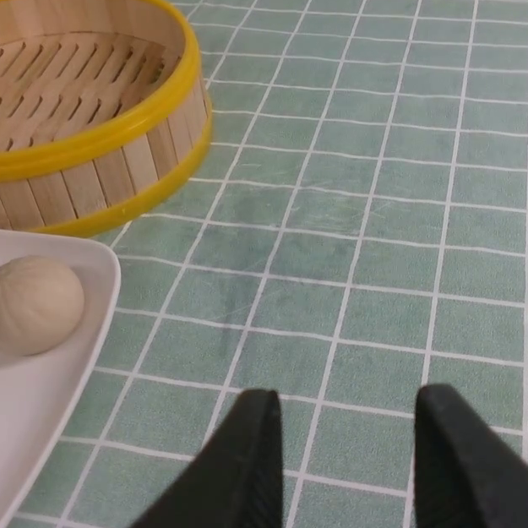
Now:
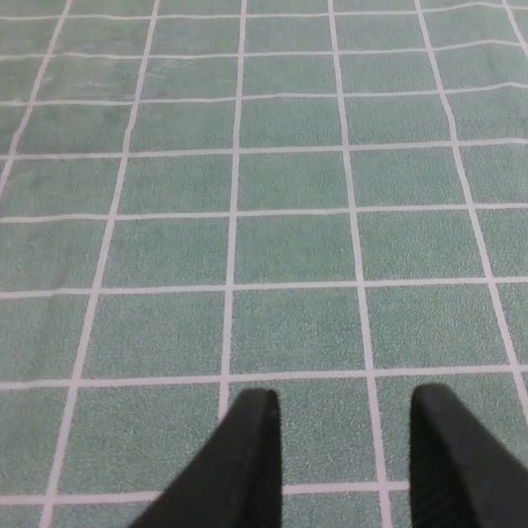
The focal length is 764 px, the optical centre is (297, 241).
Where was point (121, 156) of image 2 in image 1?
[345, 286]
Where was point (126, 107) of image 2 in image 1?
[352, 242]
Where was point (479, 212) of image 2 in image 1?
out of view
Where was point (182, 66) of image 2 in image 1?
[399, 209]
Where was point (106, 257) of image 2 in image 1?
[328, 374]
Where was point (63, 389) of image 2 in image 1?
[293, 479]
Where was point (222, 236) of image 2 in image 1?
[418, 371]
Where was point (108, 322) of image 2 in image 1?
[327, 430]
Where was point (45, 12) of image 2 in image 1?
[296, 145]
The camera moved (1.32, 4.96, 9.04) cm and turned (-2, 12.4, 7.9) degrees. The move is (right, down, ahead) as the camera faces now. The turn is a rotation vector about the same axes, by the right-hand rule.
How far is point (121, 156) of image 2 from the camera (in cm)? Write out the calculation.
In image 1: (345, 286)
Lens distortion: small
With the camera's turn undone = (345, 286) rotated by (2, -12.4, -7.9) degrees = (183, 264)
Parallax in y = 264 - 156 = 108 px
Pixels from centre = 264 - 241 = 23 px
Depth = (focal length * move down - pixels from centre * move ahead) / parallax = (764 * 4.96 - 23 * 9.04) / 108 = (3789.44 - 207.92) / 108 = 3581.52 / 108 = 33.2 cm
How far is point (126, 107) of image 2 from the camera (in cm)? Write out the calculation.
In image 1: (352, 242)
Lens distortion: small
With the camera's turn undone = (352, 242) rotated by (2, -12.4, -7.9) degrees = (184, 219)
Parallax in y = 219 - 107 = 112 px
Pixels from centre = 219 - 241 = -22 px
Depth = (focal length * move down - pixels from centre * move ahead) / parallax = (764 * 4.96 - (-22) * 9.04) / 112 = (3789.44 - (-198.88)) / 112 = 3988.32 / 112 = 35.6 cm
